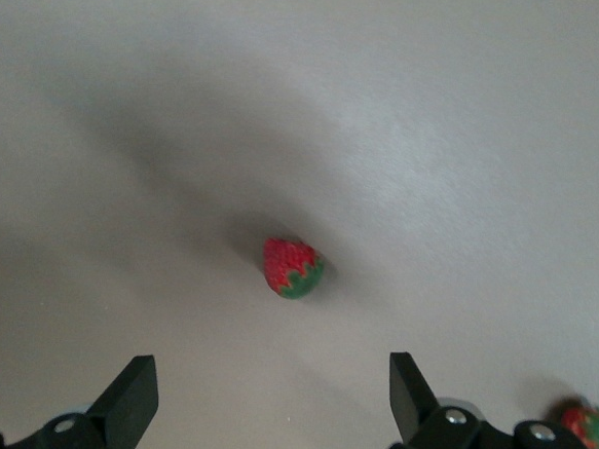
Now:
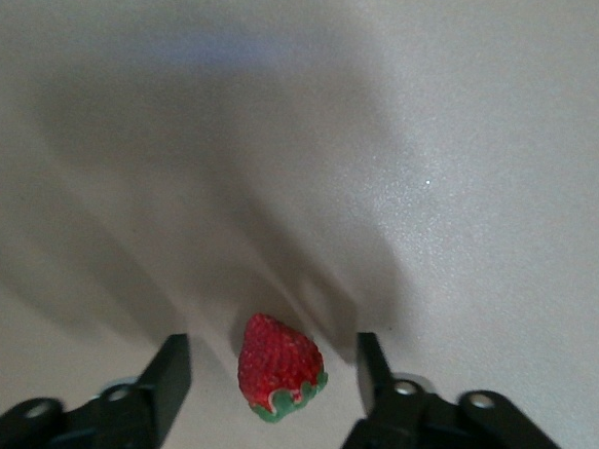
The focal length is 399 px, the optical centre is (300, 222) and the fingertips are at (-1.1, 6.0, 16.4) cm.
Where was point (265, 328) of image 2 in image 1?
[274, 243]
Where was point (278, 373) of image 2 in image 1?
[287, 262]
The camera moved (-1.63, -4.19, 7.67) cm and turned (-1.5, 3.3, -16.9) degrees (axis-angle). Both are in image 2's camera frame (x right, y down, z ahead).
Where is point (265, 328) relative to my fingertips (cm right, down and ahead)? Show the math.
Same point in image 1: (274, 243)
Lens distortion: small
Without the rotation = (274, 243) rotated by (1.5, -3.3, 16.9) degrees = (248, 221)
Disparity in y = 221 − 328 = -107 px
Pixels from centre = 221 − 222 = -1 px
Depth = (focal length × move down − pixels from centre × move ahead) / disparity = (399 × (-4.19) − (-1) × 7.67) / (-107) = (-1671.81 − (-7.67)) / (-107) = -1664.14 / (-107) = 15.6 cm
Right of the camera = (x − centre x) × depth / focal length = (265 − 300) × 15.6 / 399 = -1.4 cm
Down from the camera = (y − centre y) × depth / focal length = (328 − 222) × 15.6 / 399 = 4.1 cm
From the fingertips = (right, down, depth) − fingertips = (-1.4, 4.1, 15.6) − (-1.1, 6.0, 16.4) = (-0.3, -1.9, -0.8) cm
If I closed now, would that point be between the fingertips? no
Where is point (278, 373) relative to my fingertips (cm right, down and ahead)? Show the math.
Same point in image 1: (287, 262)
Lens distortion: small
Without the rotation = (287, 262) rotated by (1.5, -3.3, 16.9) degrees = (255, 243)
Disparity in y = 243 − 373 = -130 px
Pixels from centre = 243 − 222 = 21 px
Depth = (focal length × move down − pixels from centre × move ahead) / disparity = (399 × (-4.19) − 21 × 7.67) / (-130) = (-1671.81 − 161.07) / (-130) = -1832.88 / (-130) = 14.1 cm
Right of the camera = (x − centre x) × depth / focal length = (278 − 300) × 14.1 / 399 = -0.8 cm
Down from the camera = (y − centre y) × depth / focal length = (373 − 222) × 14.1 / 399 = 5.3 cm
From the fingertips = (right, down, depth) − fingertips = (-0.8, 5.3, 14.1) − (-1.1, 6.0, 16.4) = (0.3, -0.7, -2.3) cm
If I closed now, would that point be between the fingertips? yes
